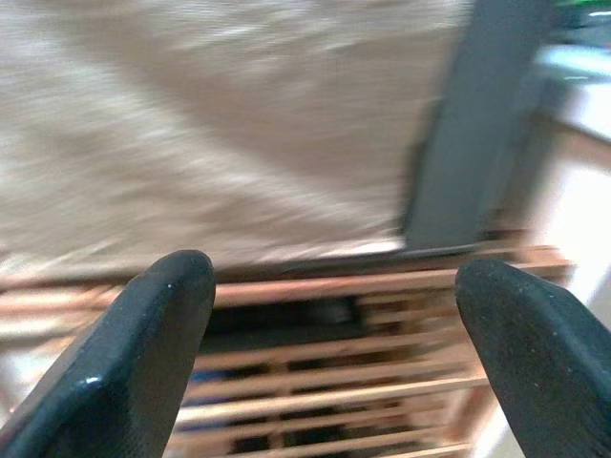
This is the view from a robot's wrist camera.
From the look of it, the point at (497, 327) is 3.3 in from the camera.
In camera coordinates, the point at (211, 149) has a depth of 10.8 in.
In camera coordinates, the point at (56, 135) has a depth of 10.5 in.
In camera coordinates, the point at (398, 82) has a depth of 9.8 in.
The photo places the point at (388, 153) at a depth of 11.0 in.
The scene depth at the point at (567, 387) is 2.4 in.
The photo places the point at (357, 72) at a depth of 9.6 in.
